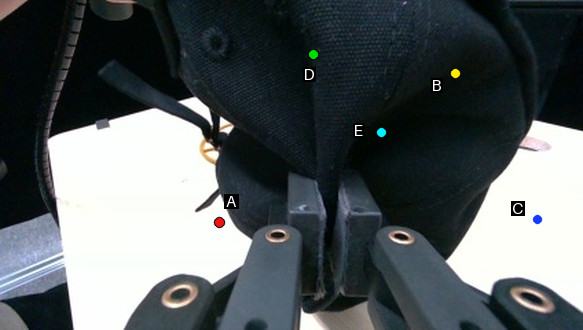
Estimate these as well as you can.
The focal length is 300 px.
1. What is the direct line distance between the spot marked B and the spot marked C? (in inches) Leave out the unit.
10.7
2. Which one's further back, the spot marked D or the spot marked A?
spot marked A
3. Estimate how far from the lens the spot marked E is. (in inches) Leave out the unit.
3.7
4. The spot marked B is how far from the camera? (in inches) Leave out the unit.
3.1
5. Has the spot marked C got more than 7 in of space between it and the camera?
yes
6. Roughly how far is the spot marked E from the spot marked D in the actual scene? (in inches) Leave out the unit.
1.5
